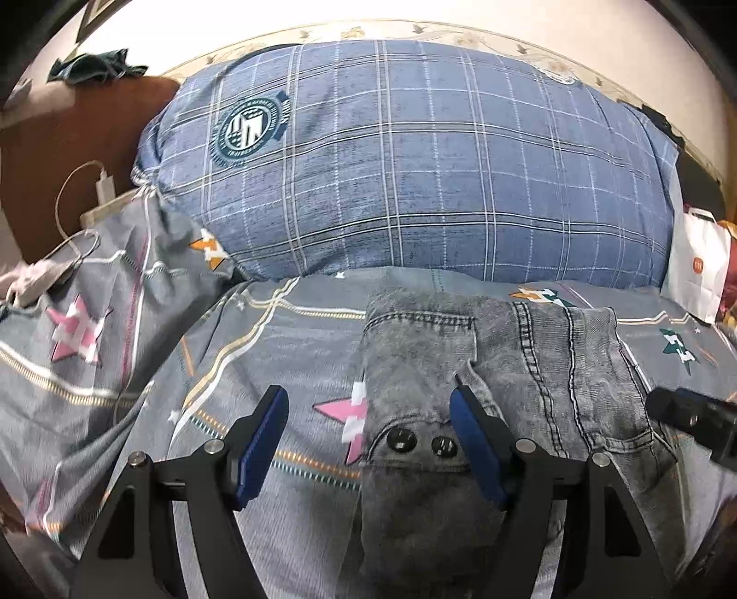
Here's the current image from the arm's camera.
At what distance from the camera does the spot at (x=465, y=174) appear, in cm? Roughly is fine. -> It's about 39 centimetres away.
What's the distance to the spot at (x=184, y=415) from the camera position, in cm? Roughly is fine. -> Roughly 18 centimetres from the viewpoint.
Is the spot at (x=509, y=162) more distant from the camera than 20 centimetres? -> Yes.
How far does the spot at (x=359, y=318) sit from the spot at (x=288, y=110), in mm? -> Roughly 369 millimetres in a straight line.
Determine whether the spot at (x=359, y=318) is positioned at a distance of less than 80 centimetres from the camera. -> Yes.
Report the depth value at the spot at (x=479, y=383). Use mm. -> 159 millimetres or so.
